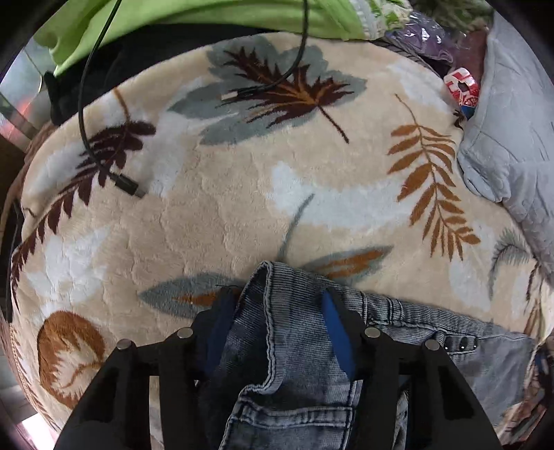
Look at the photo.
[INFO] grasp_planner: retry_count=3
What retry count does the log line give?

The retry count is 3.

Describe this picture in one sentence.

Black gripper fingers reach over dark denim clothing lying on a cream fabric printed with brown and grey leaves, with other cloth and small items around the edges.

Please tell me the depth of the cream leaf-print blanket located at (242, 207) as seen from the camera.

5.1 inches

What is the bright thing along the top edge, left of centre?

It is a piece of light green fabric.

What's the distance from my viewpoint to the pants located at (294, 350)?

4.2 inches

